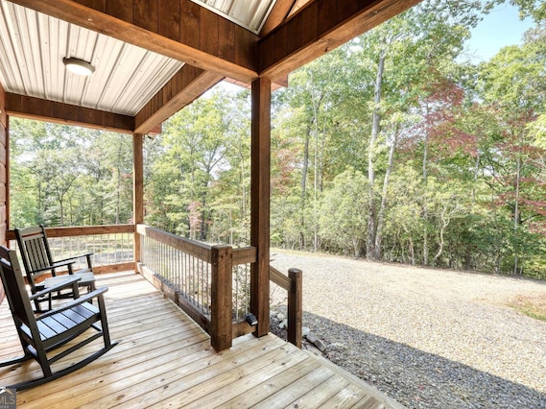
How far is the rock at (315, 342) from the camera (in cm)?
341.0
